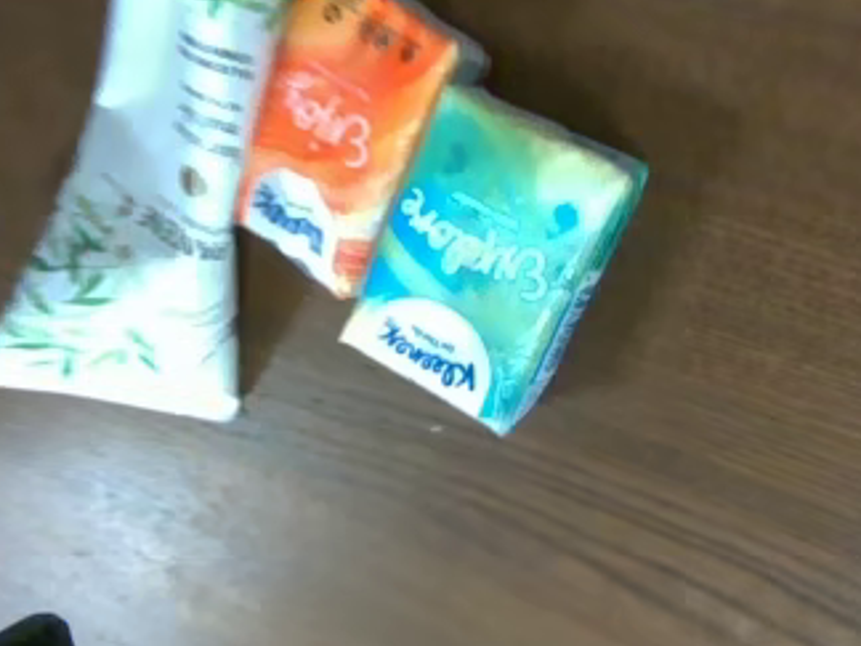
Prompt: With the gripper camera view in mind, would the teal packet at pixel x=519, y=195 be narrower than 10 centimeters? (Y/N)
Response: Y

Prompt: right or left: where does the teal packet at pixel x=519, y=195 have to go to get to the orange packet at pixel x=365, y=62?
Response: Left

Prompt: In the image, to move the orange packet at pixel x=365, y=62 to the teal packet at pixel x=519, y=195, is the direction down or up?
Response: Down

